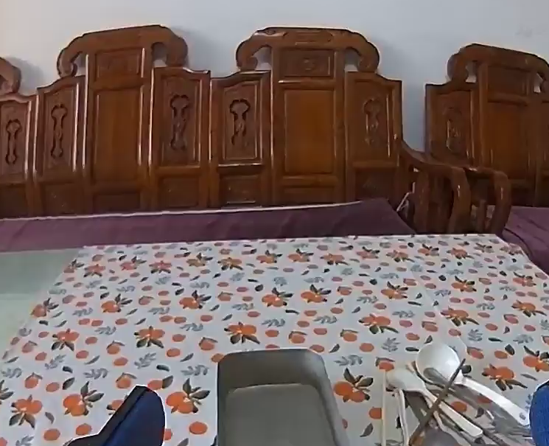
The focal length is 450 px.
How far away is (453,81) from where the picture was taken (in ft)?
5.356

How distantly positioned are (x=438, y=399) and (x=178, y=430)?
0.305 m

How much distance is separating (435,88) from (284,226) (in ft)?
2.707

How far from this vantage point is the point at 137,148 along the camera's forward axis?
1617 mm

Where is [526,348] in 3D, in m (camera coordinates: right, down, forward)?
(0.375, 0.186, 0.586)

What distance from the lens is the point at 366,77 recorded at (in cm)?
162.6

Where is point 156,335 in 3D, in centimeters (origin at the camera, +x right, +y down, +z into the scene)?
(-18.2, 16.5, 65.8)

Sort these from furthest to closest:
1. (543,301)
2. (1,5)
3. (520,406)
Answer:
1. (1,5)
2. (543,301)
3. (520,406)

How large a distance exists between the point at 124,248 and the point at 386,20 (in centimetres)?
129.2

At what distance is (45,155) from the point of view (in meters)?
1.606

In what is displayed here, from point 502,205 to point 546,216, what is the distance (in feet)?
1.895

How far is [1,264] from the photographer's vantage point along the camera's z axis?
2.993 ft

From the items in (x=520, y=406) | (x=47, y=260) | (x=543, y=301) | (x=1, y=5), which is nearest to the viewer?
(x=520, y=406)

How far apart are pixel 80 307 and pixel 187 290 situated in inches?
7.80

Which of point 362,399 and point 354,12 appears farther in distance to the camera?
point 354,12

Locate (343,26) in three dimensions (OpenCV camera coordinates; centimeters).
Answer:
(24.1, -75.5, 161.1)

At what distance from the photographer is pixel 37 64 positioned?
1600 millimetres

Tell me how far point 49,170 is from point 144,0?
735 millimetres

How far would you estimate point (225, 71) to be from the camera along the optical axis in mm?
1654

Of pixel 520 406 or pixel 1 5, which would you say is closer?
pixel 520 406

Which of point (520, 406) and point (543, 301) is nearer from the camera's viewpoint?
point (520, 406)

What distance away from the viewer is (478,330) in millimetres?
642

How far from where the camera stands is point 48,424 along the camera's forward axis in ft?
1.520
